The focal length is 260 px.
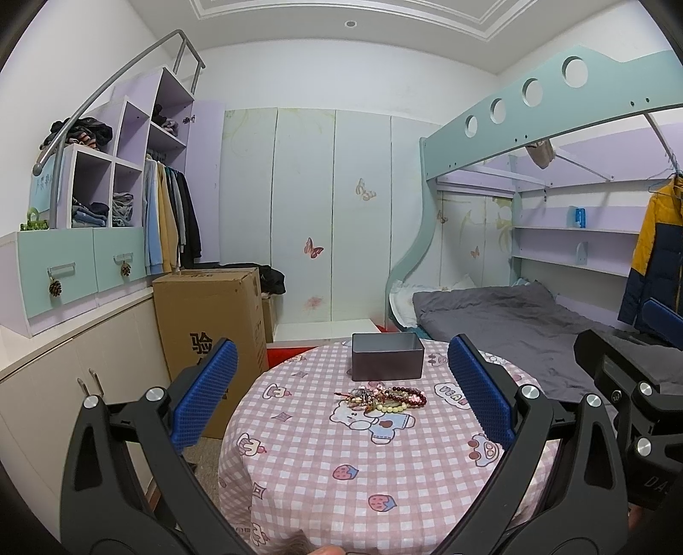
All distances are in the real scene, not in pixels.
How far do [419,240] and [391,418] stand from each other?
151.1cm

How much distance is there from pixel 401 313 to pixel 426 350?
3.248ft

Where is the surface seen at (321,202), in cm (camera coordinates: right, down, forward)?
(-14.2, -39.0, 165.7)

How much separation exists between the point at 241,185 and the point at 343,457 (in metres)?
1.631

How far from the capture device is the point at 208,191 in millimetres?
1464

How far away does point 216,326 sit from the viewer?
37.24 inches

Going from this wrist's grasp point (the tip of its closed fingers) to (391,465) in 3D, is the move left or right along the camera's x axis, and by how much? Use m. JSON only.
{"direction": "right", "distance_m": 0.061}

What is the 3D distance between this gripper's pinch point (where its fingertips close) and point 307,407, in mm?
343

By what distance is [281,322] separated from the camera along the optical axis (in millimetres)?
1701

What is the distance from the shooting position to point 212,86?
1.443 metres

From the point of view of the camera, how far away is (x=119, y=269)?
0.785m

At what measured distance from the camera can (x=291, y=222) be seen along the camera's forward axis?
1.644 m

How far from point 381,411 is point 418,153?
5.714 ft

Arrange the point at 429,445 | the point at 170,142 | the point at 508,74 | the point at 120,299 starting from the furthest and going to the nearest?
the point at 508,74
the point at 170,142
the point at 120,299
the point at 429,445

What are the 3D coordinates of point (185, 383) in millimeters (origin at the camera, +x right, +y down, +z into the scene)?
(-54, 41, 72)

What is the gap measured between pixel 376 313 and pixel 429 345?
1.170 meters

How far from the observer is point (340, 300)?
174.7 centimetres

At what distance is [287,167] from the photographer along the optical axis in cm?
160.0

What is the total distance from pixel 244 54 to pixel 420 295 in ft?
7.143

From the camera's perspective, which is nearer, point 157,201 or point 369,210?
point 157,201

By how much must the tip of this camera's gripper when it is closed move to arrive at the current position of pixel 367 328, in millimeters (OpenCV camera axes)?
(147, 370, 1459)

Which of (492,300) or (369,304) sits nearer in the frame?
(492,300)

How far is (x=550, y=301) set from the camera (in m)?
1.424

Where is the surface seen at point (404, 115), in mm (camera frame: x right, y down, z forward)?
(446, -1080, 1684)

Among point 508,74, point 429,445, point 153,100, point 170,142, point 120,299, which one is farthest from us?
point 508,74

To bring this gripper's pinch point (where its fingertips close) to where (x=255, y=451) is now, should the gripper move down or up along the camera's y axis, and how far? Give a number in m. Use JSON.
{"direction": "down", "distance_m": 0.223}

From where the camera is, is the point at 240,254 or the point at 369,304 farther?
the point at 369,304
